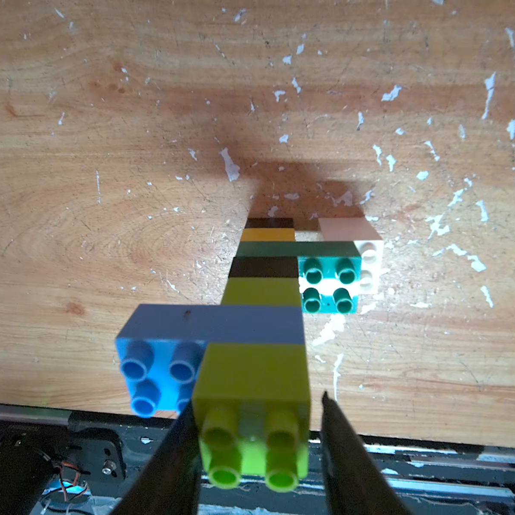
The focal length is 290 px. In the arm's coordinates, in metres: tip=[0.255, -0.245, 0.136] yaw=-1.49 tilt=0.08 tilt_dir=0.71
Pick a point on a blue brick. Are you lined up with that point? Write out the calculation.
Blue brick: at (161, 370)
Where the gripper would land: (257, 412)
Offset right in the picture ≈ -0.030 m
Offset up in the picture ≈ 0.017 m
Picture right, in the arm's axes = (cos(yaw), sin(yaw)) = (cos(-1.49), sin(-1.49)) = (0.081, -0.997)
Picture up, in the arm's axes = (-sin(yaw), cos(yaw)) = (0.997, 0.081)
Move = offset right × picture right + offset up × picture up = -0.030 × (0.081, -0.997) + 0.017 × (0.997, 0.081) = (0.015, 0.031) m
New position = tip + move = (0.255, -0.245) + (0.015, 0.031) = (0.270, -0.214) m
Distance to move = √(0.015² + 0.031²) = 0.034 m
Lined up (within 0.02 m)? 0.034 ≥ 0.02, so no
